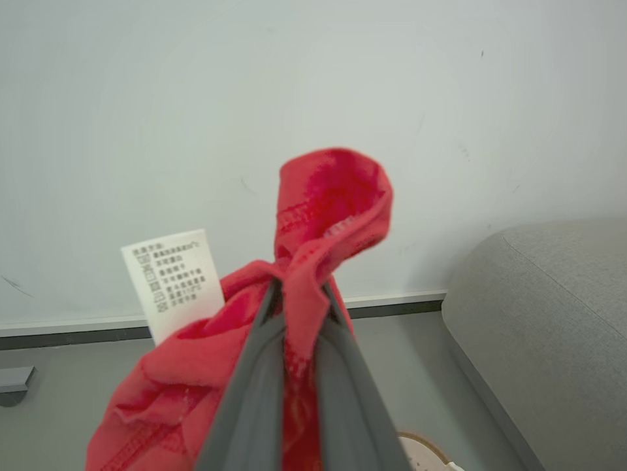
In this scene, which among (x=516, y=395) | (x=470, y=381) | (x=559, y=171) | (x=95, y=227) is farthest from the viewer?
(x=559, y=171)

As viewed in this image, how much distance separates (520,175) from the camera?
718mm

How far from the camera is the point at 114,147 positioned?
0.515 meters

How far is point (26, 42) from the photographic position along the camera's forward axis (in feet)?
1.375

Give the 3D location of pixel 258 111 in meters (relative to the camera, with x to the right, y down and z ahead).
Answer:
(-0.092, -0.208, 0.538)

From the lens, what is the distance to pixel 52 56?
0.435 m

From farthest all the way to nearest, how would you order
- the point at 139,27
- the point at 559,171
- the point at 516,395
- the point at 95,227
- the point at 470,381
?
1. the point at 559,171
2. the point at 470,381
3. the point at 95,227
4. the point at 516,395
5. the point at 139,27

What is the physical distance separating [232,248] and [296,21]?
0.417 m

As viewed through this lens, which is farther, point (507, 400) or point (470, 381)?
point (470, 381)

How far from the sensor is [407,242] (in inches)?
29.53

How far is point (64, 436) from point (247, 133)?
0.647m

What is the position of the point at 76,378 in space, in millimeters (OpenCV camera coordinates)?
(-506, 306, 622)

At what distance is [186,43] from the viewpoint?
1.534 feet

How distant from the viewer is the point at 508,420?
543 millimetres

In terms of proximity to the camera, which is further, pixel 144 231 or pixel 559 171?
pixel 559 171

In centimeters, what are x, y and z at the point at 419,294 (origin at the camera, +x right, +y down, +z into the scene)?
(27.5, 15.3, 84.4)

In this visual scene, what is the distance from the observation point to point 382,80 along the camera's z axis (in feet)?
1.828

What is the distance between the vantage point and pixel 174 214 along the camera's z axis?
596mm

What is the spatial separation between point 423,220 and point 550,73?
0.349 metres

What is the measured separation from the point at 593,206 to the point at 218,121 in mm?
899

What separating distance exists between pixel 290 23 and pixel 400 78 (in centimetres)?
20.3

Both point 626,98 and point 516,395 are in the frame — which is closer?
point 516,395

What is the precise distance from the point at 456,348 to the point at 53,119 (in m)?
0.853
